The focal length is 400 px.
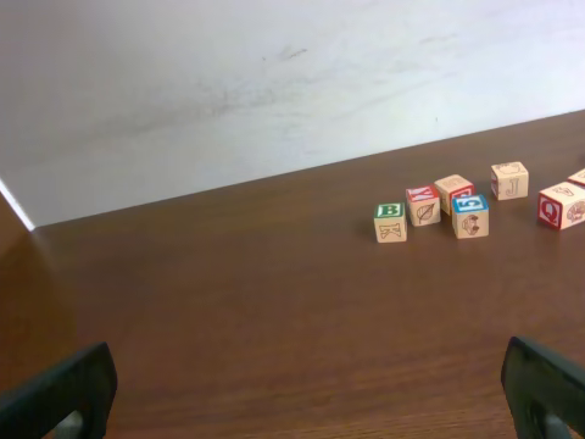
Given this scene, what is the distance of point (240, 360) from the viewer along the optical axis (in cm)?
32.8

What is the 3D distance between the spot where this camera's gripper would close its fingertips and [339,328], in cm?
24.2

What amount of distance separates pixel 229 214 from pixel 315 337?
279mm

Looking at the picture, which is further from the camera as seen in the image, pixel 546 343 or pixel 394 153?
pixel 394 153

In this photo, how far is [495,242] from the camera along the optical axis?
0.367m

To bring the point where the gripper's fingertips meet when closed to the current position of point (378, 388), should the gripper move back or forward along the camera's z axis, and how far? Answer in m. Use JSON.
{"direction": "forward", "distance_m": 0.177}

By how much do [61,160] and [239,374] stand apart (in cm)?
51.6

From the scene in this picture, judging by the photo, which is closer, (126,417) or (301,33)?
(126,417)

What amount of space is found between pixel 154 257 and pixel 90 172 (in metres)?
0.245

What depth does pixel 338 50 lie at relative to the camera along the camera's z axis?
21.21 inches

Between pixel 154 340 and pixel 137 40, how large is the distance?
1.332ft

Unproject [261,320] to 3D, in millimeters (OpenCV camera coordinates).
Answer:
(-28, 91, 361)

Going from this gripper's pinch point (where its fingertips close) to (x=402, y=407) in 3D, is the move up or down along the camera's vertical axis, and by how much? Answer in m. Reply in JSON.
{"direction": "down", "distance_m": 0.090}

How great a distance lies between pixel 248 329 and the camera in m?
0.355

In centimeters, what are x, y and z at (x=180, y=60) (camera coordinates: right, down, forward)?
(-15.5, -22.1, 55.8)

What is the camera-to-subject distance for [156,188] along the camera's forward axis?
2.181ft

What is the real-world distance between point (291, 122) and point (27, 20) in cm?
38.0

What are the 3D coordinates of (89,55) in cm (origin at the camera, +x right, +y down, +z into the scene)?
(-28.3, -22.9, 56.3)

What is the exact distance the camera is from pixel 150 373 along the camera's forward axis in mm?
342

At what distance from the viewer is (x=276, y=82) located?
565 mm

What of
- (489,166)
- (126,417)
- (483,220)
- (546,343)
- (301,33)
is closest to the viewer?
(546,343)

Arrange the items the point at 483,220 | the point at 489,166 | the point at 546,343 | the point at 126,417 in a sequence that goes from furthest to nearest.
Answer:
1. the point at 489,166
2. the point at 483,220
3. the point at 126,417
4. the point at 546,343

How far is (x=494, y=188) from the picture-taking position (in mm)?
424

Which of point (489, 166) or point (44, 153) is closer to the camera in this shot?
point (489, 166)

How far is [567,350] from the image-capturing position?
0.256 meters

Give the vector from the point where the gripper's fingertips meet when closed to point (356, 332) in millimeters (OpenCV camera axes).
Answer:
(49, 58, 225)

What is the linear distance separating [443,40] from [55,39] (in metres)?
0.529
